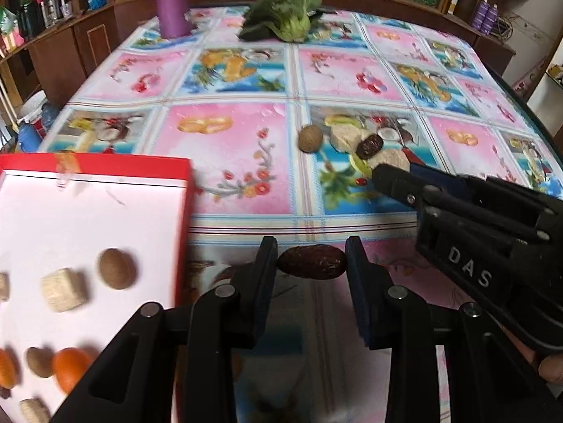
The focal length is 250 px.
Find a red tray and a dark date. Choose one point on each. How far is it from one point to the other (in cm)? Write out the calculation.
Red tray: at (106, 165), depth ≈ 14.6 cm
Dark date: at (312, 260), depth ≈ 11.0 cm
Gap across the image ≈ 16.2 cm
Depth gap = 14.6 − 11.0 = 3.6 cm
Straight-line distance = √(gap across the image² + depth gap²) = √(16.2² + 3.6²) = 16.6 cm
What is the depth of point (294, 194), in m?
0.186
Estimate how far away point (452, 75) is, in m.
0.392
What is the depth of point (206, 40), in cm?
33.9
